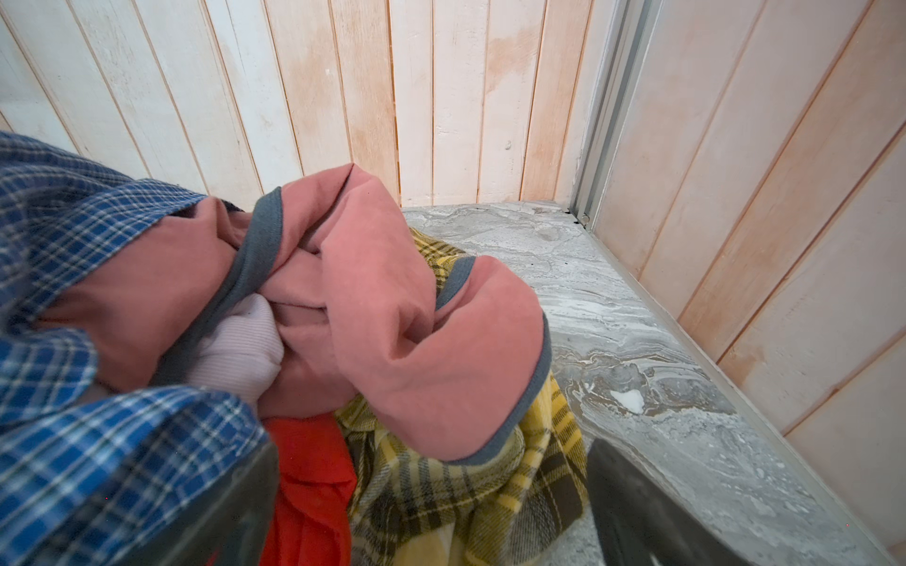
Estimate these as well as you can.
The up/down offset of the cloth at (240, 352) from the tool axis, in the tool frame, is 5 millimetres up.
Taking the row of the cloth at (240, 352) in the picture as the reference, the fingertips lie below it.
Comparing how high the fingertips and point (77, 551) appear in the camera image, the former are higher.
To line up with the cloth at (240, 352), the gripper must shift left.
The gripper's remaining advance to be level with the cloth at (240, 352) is 40 millimetres.
